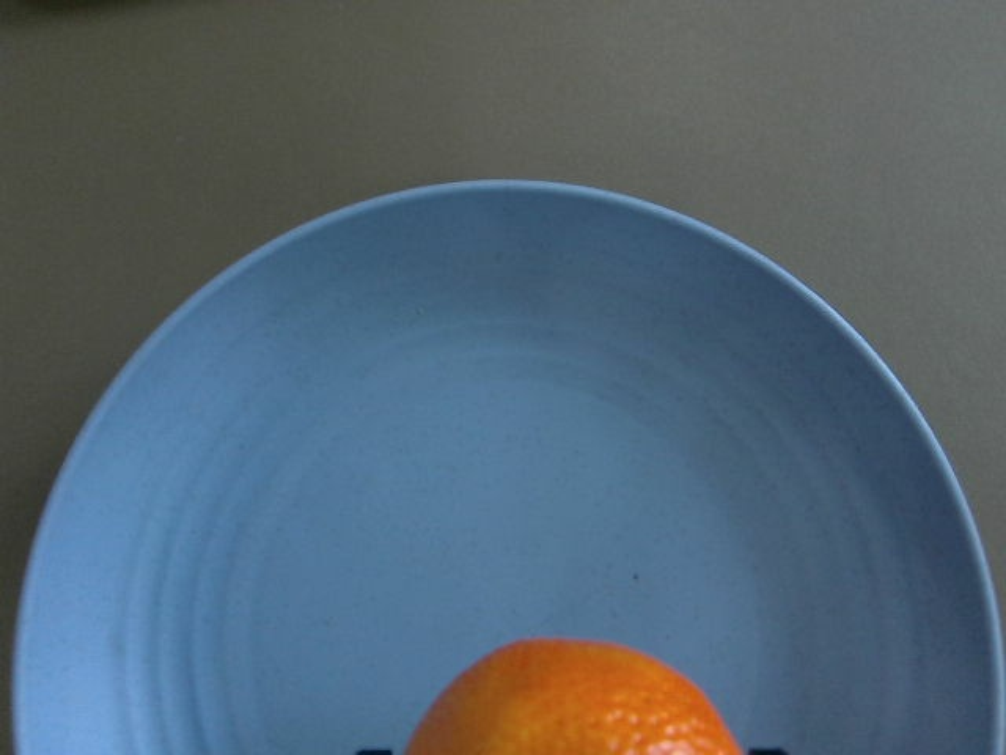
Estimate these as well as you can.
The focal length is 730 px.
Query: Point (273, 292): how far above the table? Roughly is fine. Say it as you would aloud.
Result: Three centimetres.
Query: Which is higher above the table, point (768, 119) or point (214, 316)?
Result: Point (214, 316).
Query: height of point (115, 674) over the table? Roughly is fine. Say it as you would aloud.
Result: Two centimetres.
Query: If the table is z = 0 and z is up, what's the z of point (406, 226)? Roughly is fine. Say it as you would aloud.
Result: Three centimetres.
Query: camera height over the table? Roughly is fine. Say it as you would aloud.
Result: Twenty centimetres.
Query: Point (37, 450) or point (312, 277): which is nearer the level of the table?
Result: Point (37, 450).
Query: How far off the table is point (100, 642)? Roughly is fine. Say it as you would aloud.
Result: Two centimetres.
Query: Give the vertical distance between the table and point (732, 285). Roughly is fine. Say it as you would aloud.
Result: Two centimetres.
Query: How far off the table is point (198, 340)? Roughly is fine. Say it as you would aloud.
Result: Three centimetres.
